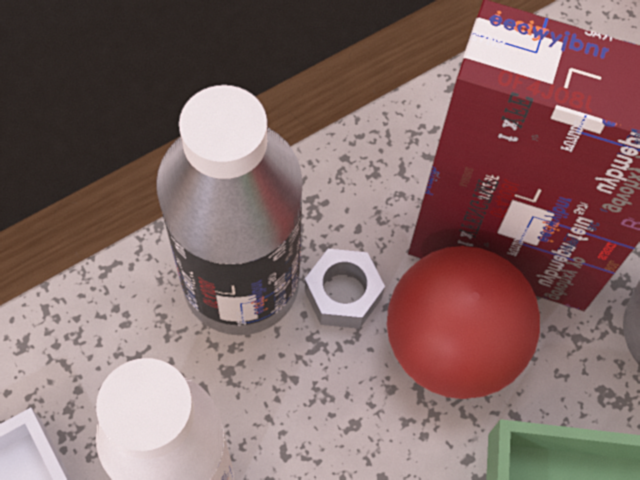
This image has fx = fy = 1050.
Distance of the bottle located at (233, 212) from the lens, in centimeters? Close to 38.1 cm.
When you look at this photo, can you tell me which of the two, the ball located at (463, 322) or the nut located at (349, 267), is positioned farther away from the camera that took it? The nut lies farther out.
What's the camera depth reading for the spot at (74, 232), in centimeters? 115.8 cm.
